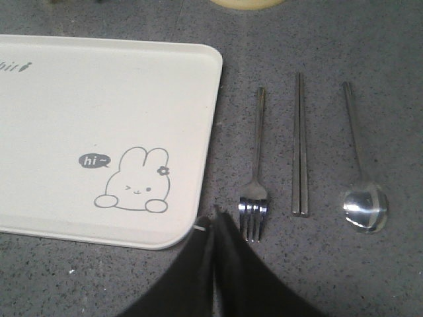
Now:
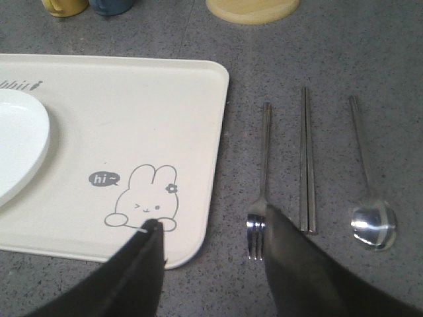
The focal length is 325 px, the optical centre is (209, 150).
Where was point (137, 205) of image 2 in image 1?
[128, 187]
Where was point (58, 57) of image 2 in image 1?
[48, 38]
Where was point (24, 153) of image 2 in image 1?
[12, 134]
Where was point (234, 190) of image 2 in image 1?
[226, 173]
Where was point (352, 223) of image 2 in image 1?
[344, 206]
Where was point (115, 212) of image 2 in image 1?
[106, 193]
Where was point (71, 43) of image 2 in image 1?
[62, 25]
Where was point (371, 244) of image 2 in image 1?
[362, 226]
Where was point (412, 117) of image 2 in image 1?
[405, 104]
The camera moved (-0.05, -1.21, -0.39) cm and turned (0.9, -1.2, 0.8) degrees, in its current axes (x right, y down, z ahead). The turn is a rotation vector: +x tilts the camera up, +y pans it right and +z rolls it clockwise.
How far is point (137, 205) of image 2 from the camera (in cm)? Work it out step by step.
In image 1: (128, 187)
Lens distortion: small
Corrected for the turn = (128, 187) rotated by (-0.9, 1.2, -0.8) degrees = (136, 193)
Parallax in y = 193 - 205 = -12 px
Pixels from centre = 193 - 150 = 43 px
Depth = (focal length × move down - pixels from centre × move ahead) / parallax = (325 × (-1.21) - 43 × (-0.39)) / (-12) = (-393.25 - (-16.77)) / (-12) = -376.48 / (-12) = 31.4 cm
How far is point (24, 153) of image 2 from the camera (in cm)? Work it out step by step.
In image 1: (12, 134)
Lens distortion: small
Corrected for the turn = (12, 134) rotated by (-0.9, 1.2, -0.8) degrees = (21, 142)
Parallax in y = 142 - 153 = -11 px
Pixels from centre = 142 - 150 = -8 px
Depth = (focal length × move down - pixels from centre × move ahead) / parallax = (325 × (-1.21) - (-8) × (-0.39)) / (-11) = (-393.25 - 3.12) / (-11) = -396.37 / (-11) = 36.0 cm
